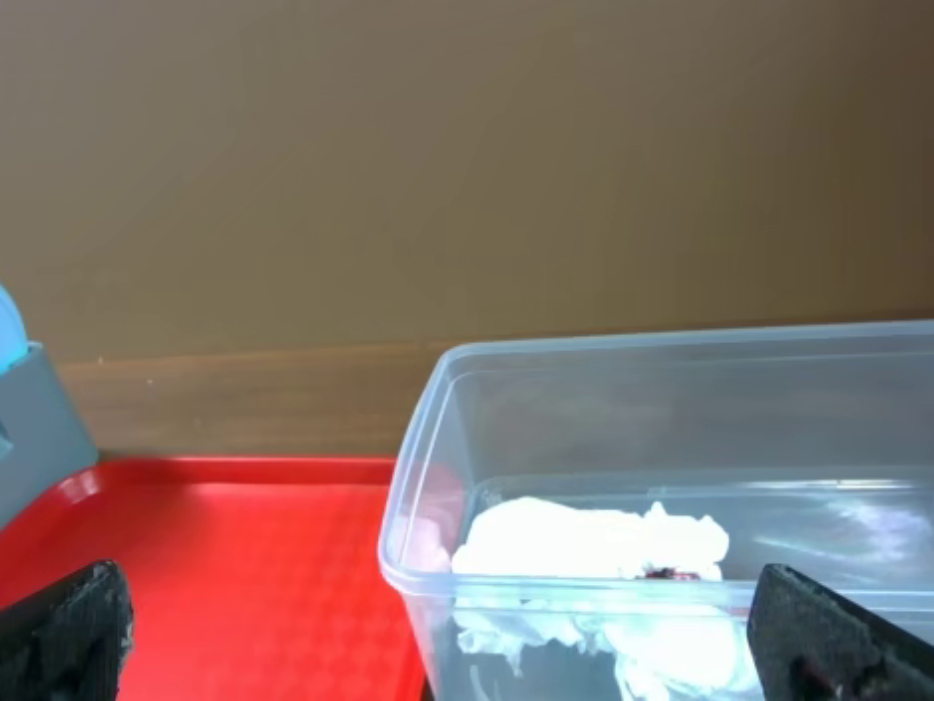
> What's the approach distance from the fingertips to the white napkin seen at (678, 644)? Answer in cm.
8.0 centimetres.
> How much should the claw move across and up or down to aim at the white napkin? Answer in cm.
Right 7.7 centimetres, then down 10.0 centimetres.
